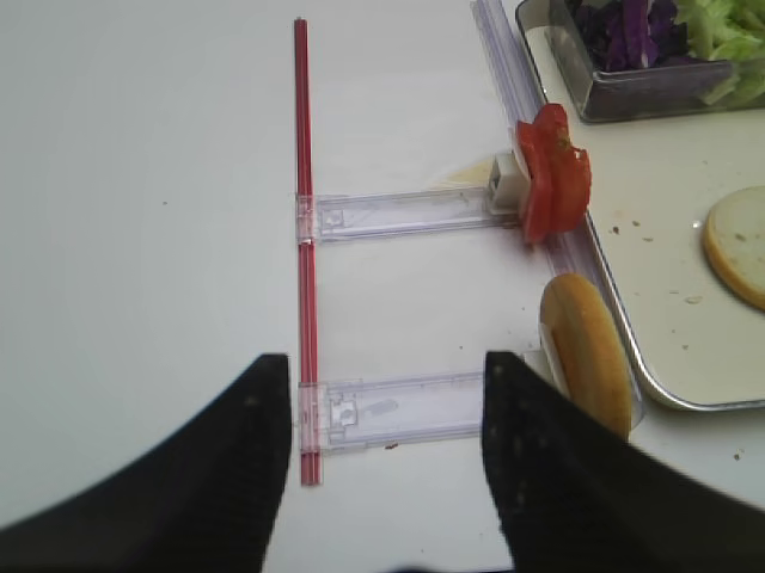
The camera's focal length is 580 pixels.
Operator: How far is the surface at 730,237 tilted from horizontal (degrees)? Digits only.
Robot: 4
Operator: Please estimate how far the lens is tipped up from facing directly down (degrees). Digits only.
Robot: 30
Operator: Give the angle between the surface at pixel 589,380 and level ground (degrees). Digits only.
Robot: 86
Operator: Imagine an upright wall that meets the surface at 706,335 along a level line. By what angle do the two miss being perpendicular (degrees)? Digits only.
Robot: 0
